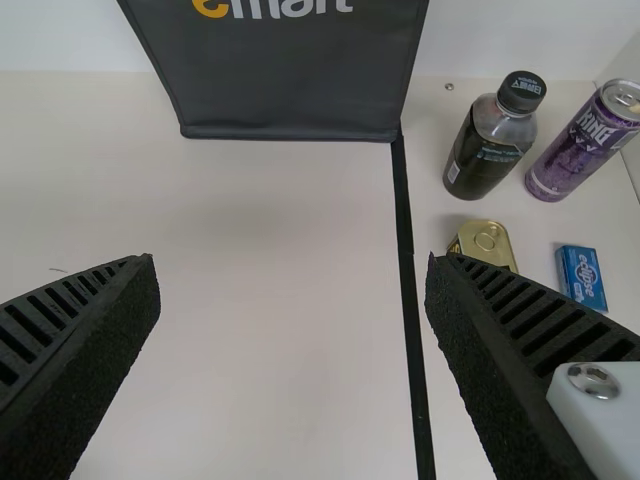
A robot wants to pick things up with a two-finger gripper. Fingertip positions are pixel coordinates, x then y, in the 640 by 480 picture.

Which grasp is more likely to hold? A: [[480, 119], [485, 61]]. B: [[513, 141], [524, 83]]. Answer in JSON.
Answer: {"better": "B", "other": "slips"}

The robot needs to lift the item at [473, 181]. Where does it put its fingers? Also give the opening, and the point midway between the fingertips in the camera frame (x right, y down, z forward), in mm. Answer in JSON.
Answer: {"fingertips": [[475, 96], [541, 129]], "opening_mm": 73, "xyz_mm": [189, -128, 395]}

